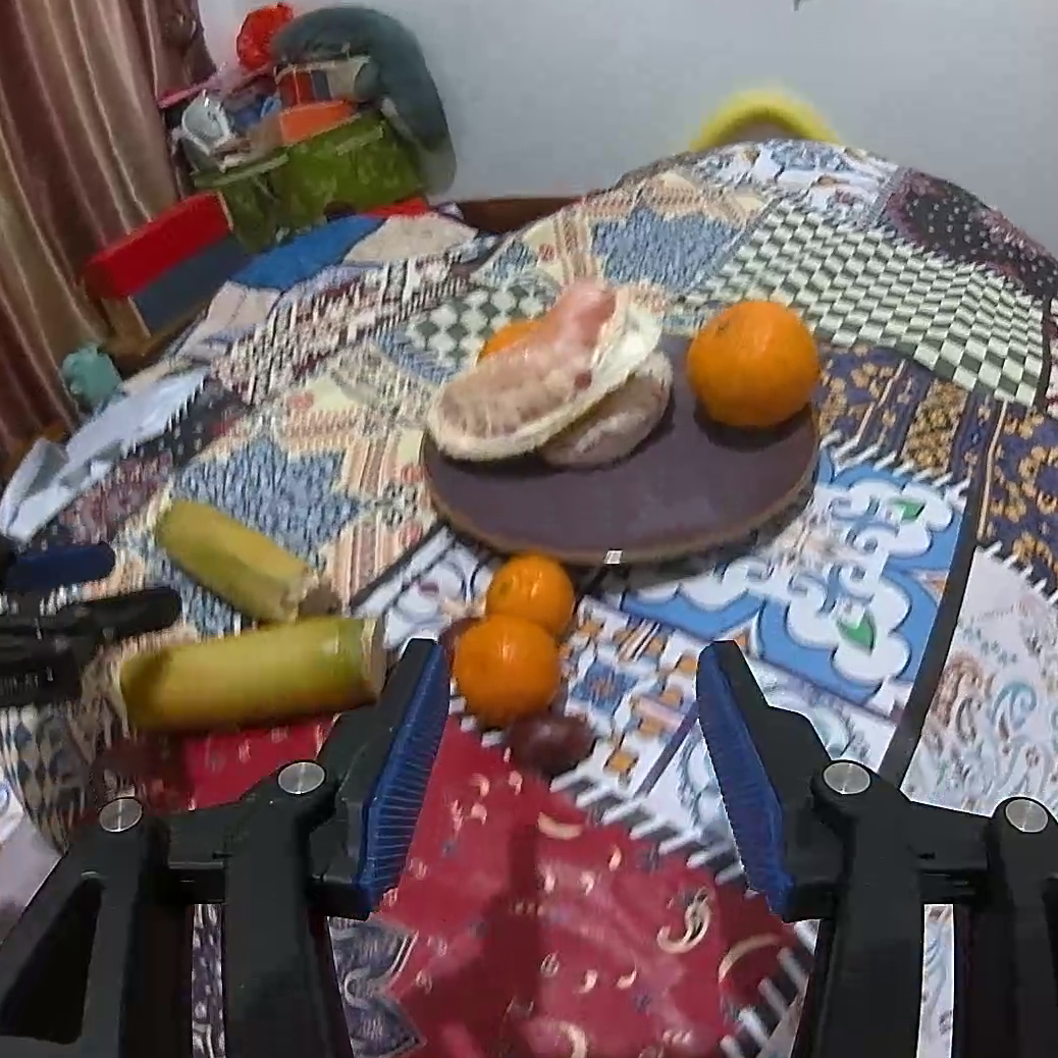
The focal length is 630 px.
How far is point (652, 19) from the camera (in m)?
1.113
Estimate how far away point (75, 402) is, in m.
1.387
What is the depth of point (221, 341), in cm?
78.6
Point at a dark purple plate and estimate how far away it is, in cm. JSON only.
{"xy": [696, 485], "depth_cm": 28.5}
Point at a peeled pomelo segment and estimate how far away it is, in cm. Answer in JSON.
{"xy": [526, 392], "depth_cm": 28.8}
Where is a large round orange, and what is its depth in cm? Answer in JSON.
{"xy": [752, 361], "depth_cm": 27.4}
